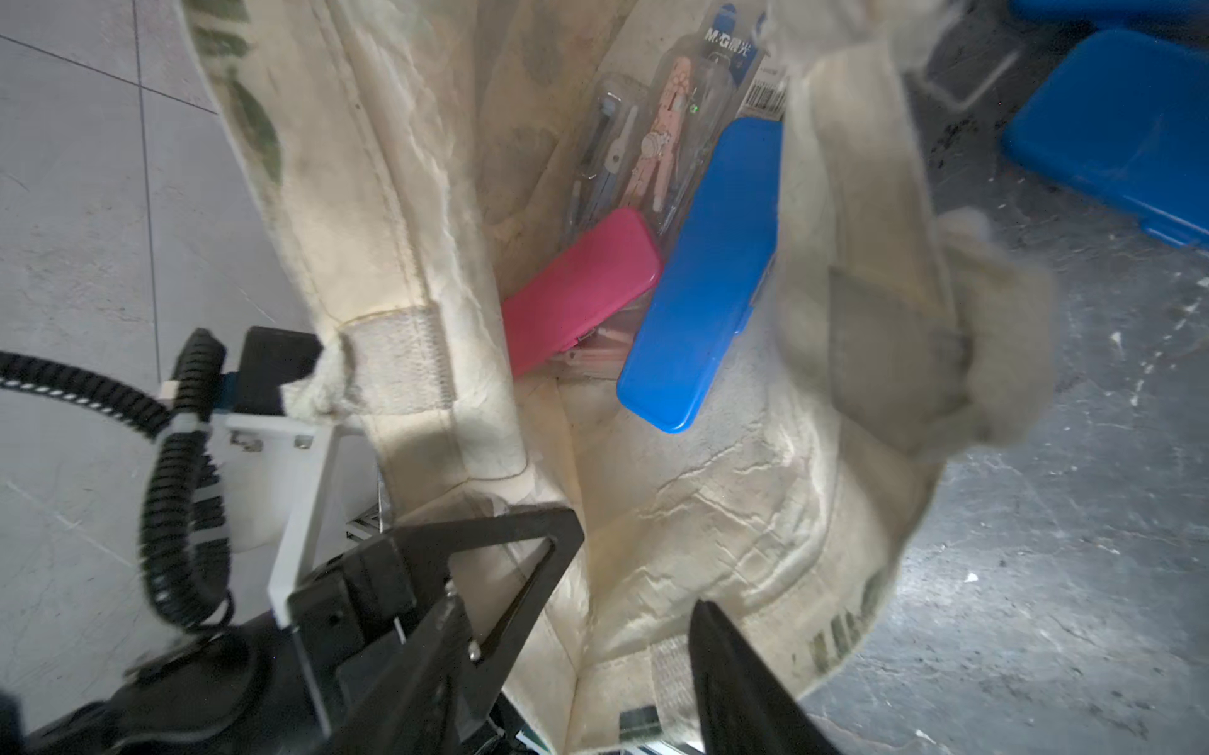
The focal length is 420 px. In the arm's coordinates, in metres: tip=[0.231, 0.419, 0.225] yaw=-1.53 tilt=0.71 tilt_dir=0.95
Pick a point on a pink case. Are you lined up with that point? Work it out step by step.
Pink case: at (602, 274)
Going straight down, the gripper lands at: (743, 480)
Error right in the picture ≈ -0.094 m
Error up in the picture ≈ 0.104 m
Picture right, in the arm's axes = (cos(yaw), sin(yaw)) = (cos(-1.53), sin(-1.53)) = (0.041, -0.999)
Picture up, in the arm's axes = (-sin(yaw), cos(yaw)) = (0.999, 0.041)
Move = error right · picture right + error up · picture up = -0.094 · (0.041, -0.999) + 0.104 · (0.999, 0.041) = (0.100, 0.098) m
New position = tip + move = (0.231, 0.419) + (0.100, 0.098) = (0.331, 0.517) m
Distance to move = √(0.100² + 0.098²) = 0.140 m
Lined up (within 0.02 m)? 0.140 ≥ 0.02, so no
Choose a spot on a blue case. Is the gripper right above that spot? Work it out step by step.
Blue case: at (724, 250)
Going straight down, the gripper lands at: (743, 480)
Error right in the picture ≈ -0.016 m
Error up in the picture ≈ 0.108 m
Picture right, in the arm's axes = (cos(yaw), sin(yaw)) = (cos(-1.53), sin(-1.53)) = (0.041, -0.999)
Picture up, in the arm's axes = (-sin(yaw), cos(yaw)) = (0.999, 0.041)
Move = error right · picture right + error up · picture up = -0.016 · (0.041, -0.999) + 0.108 · (0.999, 0.041) = (0.107, 0.020) m
New position = tip + move = (0.231, 0.419) + (0.107, 0.020) = (0.338, 0.439) m
Distance to move = √(0.107² + 0.020²) = 0.109 m
Lined up (within 0.02 m)? 0.109 ≥ 0.02, so no
